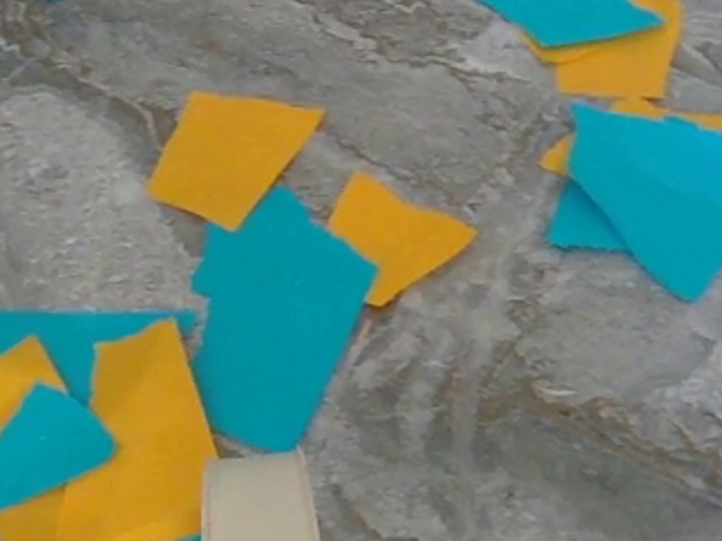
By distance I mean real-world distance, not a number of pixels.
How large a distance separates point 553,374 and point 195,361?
11.4 cm

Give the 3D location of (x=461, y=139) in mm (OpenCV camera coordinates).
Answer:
(36, -48, 327)

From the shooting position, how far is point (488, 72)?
0.344m

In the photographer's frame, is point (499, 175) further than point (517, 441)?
Yes

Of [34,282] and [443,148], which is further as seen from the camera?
[443,148]

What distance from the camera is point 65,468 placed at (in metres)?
0.252

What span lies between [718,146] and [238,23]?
185mm

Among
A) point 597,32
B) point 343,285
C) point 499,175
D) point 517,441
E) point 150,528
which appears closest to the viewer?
point 150,528

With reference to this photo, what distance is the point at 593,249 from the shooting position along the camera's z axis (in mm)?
308

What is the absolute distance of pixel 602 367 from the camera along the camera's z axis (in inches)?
11.26

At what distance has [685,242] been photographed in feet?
1.008

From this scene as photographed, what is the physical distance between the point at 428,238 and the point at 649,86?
0.373 ft

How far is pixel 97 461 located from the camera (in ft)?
0.833

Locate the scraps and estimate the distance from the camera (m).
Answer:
(278,314), 0.285 m

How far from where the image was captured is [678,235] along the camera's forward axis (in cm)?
30.7

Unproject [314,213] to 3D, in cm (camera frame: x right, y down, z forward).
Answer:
(-1.7, -2.0, 30.7)

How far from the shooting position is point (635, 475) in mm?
269

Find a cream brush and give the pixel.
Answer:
[264,537]

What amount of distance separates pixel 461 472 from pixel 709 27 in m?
0.217
